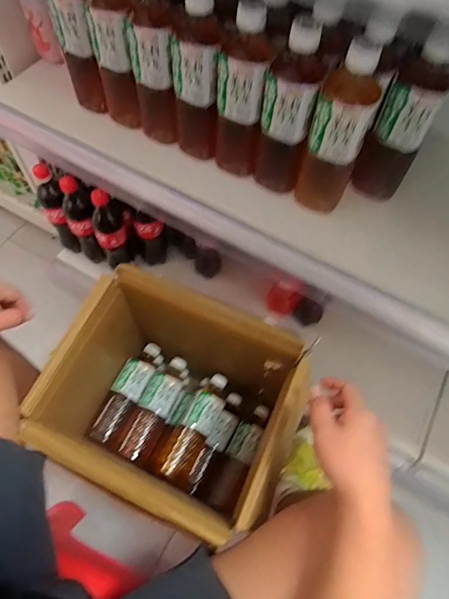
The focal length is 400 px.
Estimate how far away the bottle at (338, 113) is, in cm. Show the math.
Opposite edges: (371, 42), (306, 207)
Actual size ≈ 20.9 cm
Apparent size = sqrt((371 - 306)^2 + (207 - 42)^2) = 177 px
Depth = focal length * actual size / apparent size = 400 * 20.9 / 177 = 47.2 cm
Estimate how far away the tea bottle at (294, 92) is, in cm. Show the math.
Opposite edges: (312, 16), (264, 187)
Actual size ≈ 21.6 cm
Apparent size = sqrt((312 - 264)^2 + (187 - 16)^2) = 178 px
Depth = focal length * actual size / apparent size = 400 * 21.6 / 178 = 48.5 cm
